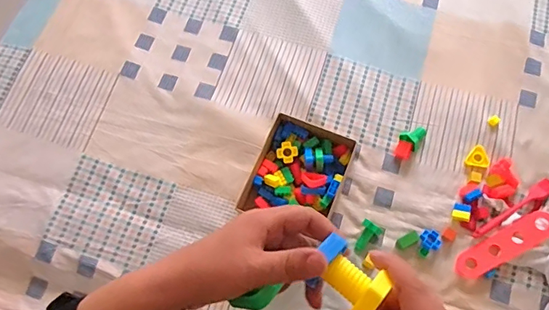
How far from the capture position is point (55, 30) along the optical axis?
108.5 centimetres

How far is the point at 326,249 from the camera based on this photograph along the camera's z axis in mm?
336

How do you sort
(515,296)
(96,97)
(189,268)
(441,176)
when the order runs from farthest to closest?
(96,97) → (441,176) → (515,296) → (189,268)

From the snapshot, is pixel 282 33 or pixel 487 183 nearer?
pixel 487 183

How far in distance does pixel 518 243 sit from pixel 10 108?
107.3 cm

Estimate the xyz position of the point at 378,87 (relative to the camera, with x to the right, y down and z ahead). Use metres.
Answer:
(0.226, -0.146, 1.000)

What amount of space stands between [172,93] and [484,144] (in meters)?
0.67

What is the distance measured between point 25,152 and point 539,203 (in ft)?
3.44

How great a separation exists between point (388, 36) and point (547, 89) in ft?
1.18

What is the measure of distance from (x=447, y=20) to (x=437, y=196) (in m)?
0.41

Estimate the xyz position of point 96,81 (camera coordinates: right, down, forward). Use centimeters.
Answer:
(-38.7, -16.0, 104.2)

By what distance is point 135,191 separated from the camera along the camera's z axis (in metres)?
0.97

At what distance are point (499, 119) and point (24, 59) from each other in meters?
1.04

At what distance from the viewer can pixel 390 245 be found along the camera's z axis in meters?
0.89

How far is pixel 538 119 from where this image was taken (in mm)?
955

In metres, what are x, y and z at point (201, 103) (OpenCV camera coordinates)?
(-0.155, -0.110, 1.011)

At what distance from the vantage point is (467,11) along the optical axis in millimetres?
1036

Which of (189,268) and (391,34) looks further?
(391,34)

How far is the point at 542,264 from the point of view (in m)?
0.83

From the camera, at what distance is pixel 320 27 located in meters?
1.04

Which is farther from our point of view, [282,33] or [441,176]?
[282,33]

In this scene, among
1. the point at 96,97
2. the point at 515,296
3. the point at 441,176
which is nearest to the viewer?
the point at 515,296

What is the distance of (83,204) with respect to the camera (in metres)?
0.97
